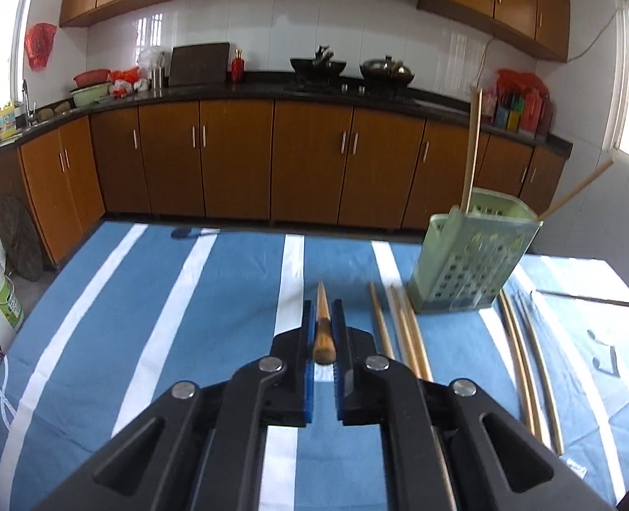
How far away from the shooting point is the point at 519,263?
17.21 inches

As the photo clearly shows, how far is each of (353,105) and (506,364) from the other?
127.8 cm

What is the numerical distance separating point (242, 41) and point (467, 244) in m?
1.93

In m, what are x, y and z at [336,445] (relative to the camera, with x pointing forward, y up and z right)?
(0.196, -0.159, 0.017)

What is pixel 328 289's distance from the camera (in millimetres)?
350

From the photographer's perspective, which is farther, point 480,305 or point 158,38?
point 158,38

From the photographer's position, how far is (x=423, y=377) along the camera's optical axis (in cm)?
25.2

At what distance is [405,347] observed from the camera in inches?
11.22

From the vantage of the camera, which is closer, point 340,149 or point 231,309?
point 231,309

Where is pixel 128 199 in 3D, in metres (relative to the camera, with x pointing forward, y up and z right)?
(1.477, 0.336, -1.179)

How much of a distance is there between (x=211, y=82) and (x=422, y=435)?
2.00 m

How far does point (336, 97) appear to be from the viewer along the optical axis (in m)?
1.19

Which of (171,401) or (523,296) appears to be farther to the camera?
(523,296)

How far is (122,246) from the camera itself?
367 millimetres

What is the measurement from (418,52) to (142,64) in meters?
1.95

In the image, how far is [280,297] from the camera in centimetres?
33.2

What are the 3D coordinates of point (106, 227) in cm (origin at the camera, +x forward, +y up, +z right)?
(40.1, 4.3, -37.0)

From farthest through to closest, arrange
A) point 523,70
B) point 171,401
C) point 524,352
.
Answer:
point 523,70, point 524,352, point 171,401

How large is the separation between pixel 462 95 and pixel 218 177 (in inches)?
69.95

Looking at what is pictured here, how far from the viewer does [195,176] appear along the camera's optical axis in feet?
4.63

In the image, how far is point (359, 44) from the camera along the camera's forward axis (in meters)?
1.45

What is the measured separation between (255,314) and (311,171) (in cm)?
122.3

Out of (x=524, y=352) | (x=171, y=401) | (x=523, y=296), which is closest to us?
(x=171, y=401)
